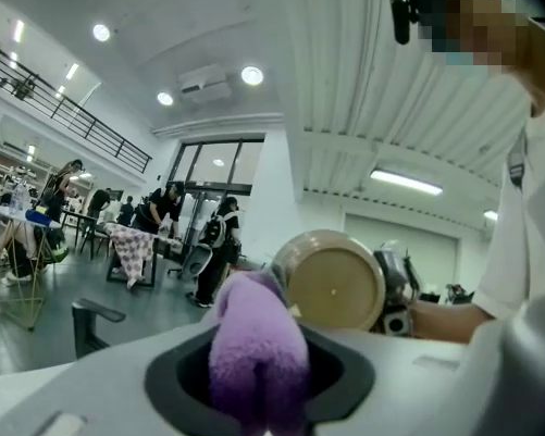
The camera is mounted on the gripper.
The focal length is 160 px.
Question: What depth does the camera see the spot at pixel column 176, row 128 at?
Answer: 526 cm.

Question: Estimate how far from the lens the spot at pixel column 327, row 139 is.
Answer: 225 cm.

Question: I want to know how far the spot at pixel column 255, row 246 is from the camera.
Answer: 408 cm.

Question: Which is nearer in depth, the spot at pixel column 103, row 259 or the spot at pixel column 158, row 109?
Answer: The spot at pixel column 103, row 259.

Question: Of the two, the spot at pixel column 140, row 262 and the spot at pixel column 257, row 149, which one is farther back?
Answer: The spot at pixel column 257, row 149.

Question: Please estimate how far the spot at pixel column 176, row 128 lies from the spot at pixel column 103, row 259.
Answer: 525 cm.

